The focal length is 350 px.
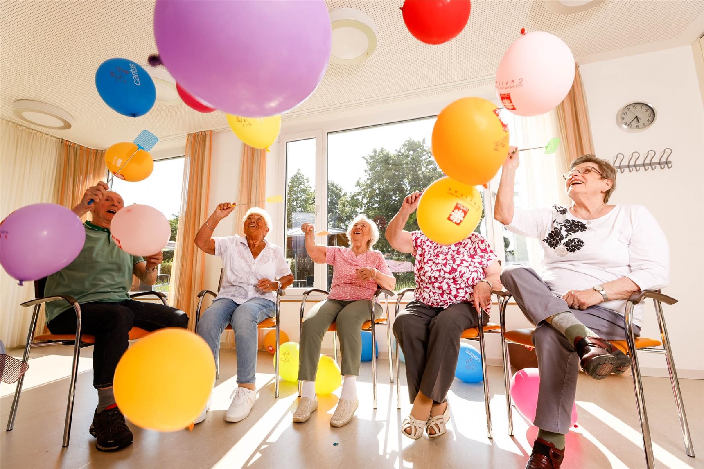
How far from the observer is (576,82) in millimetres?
2773

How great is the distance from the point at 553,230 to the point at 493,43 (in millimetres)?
1827

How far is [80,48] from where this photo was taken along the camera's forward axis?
2.68 meters

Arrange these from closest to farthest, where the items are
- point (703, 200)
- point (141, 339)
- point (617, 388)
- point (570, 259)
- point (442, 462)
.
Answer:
point (141, 339) < point (442, 462) < point (570, 259) < point (617, 388) < point (703, 200)

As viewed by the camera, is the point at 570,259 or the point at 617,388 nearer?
the point at 570,259

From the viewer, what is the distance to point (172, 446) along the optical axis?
143 centimetres

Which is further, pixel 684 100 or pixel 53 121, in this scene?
pixel 53 121

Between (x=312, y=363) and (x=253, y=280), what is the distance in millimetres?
640

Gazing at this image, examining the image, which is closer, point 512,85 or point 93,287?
point 512,85

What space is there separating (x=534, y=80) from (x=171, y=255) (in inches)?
161

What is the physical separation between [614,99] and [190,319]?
14.6 ft

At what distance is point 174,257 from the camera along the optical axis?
3.78 meters

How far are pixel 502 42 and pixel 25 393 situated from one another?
4024mm

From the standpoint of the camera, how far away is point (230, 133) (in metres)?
3.94

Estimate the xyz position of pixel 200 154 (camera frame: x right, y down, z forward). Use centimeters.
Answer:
(-171, -90, 394)

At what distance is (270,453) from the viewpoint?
1.35 m

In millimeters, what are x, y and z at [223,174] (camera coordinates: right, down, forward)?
(-1436, -666, 3889)

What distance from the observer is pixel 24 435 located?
5.00 feet

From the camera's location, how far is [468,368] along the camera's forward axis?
2.28 meters

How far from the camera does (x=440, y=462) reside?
126cm

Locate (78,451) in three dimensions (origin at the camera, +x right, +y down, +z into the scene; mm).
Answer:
(-1092, 866, 1390)

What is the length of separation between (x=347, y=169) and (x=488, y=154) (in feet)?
8.46

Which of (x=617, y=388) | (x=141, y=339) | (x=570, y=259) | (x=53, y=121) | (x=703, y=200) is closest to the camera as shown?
(x=141, y=339)
